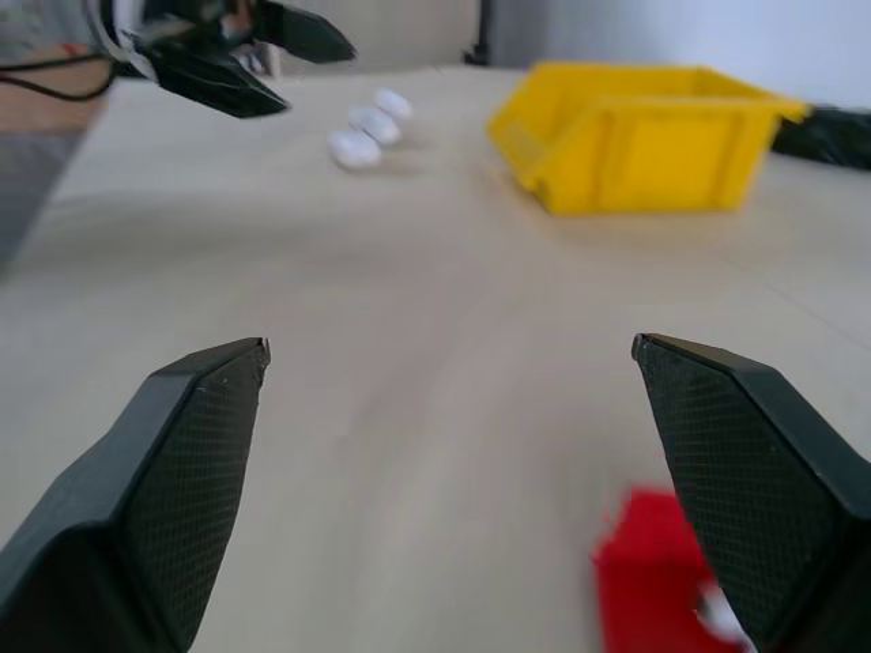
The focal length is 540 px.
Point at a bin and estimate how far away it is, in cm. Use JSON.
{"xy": [596, 136], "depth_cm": 33.4}
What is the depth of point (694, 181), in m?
0.37
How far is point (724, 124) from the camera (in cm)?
34.5
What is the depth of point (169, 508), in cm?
6.4
